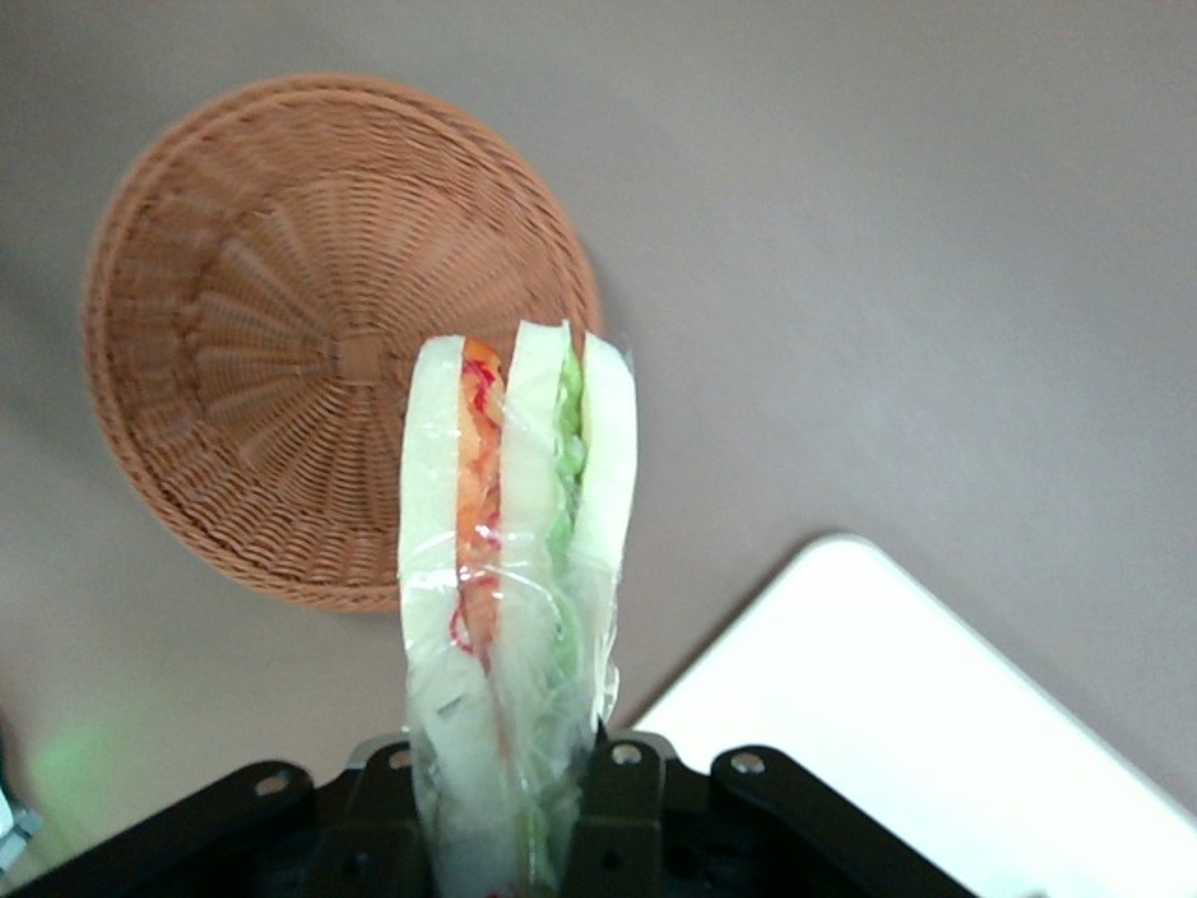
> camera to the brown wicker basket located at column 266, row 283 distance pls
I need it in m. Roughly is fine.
0.43 m
